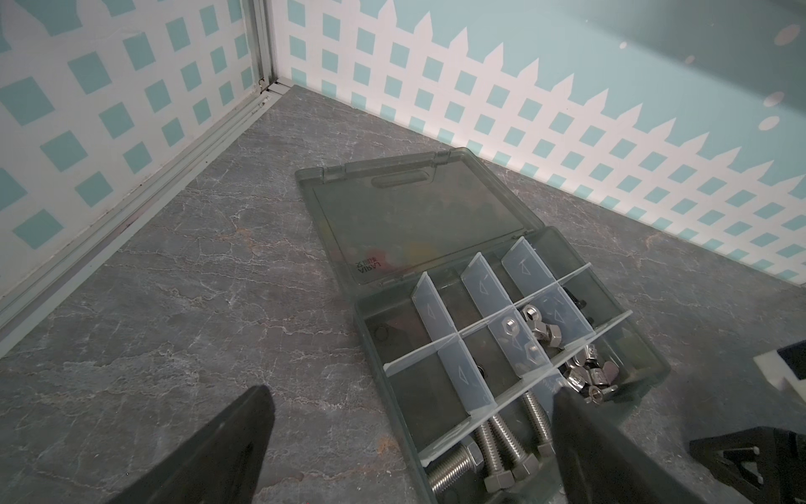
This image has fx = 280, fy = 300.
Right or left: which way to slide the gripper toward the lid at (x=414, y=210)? right
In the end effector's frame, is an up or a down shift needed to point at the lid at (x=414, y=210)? down
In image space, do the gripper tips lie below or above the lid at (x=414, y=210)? below
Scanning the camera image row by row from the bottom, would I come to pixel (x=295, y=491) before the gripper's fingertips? yes
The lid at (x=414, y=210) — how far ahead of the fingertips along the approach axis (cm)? 32.3
